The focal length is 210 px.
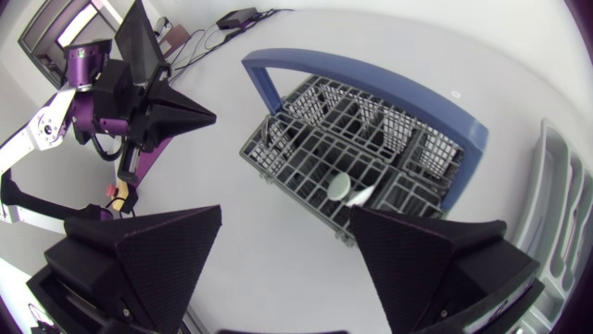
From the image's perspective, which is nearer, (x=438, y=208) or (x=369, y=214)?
(x=369, y=214)

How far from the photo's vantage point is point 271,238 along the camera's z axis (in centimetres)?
30.4

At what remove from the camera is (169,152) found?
53.0cm

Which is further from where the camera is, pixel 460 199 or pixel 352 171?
pixel 460 199

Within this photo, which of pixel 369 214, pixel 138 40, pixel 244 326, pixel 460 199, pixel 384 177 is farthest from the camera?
pixel 138 40

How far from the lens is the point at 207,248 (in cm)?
8.4

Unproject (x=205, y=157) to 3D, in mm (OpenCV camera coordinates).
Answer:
(-188, 2, 454)

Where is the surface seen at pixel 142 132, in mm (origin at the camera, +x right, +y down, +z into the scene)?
(-152, -25, 181)

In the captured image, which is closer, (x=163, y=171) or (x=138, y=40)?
(x=163, y=171)

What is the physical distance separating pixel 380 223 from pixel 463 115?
70 mm

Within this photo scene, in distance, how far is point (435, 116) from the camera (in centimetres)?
8.2

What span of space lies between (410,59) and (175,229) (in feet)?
1.66

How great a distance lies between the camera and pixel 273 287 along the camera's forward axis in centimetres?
26.3

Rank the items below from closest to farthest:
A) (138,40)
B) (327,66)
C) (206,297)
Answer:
(327,66)
(206,297)
(138,40)

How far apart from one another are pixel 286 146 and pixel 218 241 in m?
0.23

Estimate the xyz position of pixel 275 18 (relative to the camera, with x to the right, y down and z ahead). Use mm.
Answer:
(-53, -587, 758)

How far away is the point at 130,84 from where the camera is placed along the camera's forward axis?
17.3 centimetres

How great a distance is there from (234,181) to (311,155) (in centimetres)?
22.3

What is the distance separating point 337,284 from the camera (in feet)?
0.77

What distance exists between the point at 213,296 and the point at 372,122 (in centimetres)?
35.3

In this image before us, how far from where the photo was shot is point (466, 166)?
0.08 m

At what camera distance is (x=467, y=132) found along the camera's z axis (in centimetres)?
7.3

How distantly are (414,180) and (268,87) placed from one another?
6.77 inches
